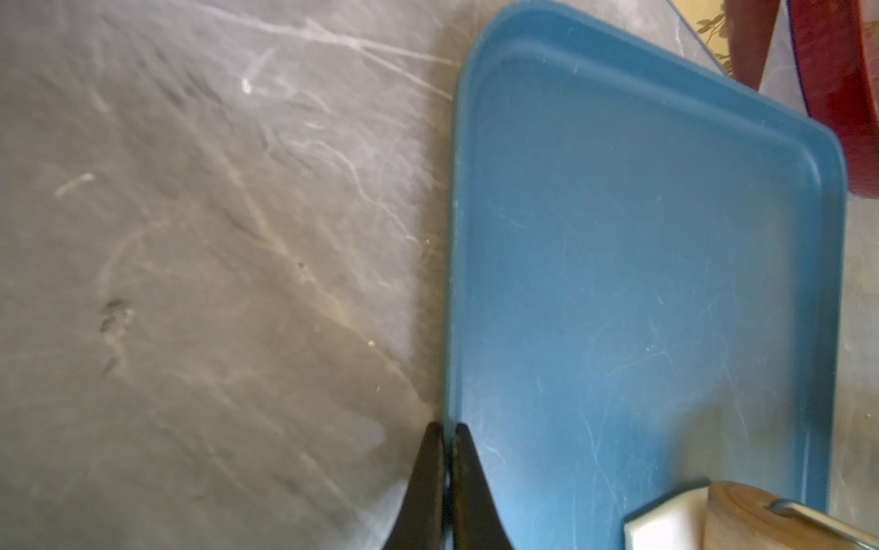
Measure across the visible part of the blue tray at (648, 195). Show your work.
Physical size ≈ 17.9 cm
Edges: (634, 511), (655, 47)
Size in the image = √((655 - 634)² + (511 - 47)²) = 464 px
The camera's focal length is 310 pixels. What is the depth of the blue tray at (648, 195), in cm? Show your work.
Distance from the camera = focal length · physical size / size in the image = 310 · 17.9 / 464 = 12.0 cm
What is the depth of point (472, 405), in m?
0.099
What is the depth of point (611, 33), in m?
0.113
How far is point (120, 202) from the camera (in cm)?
6.7
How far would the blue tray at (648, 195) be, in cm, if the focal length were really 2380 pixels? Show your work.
Distance from the camera = focal length · physical size / size in the image = 2380 · 17.9 / 464 = 91.8 cm
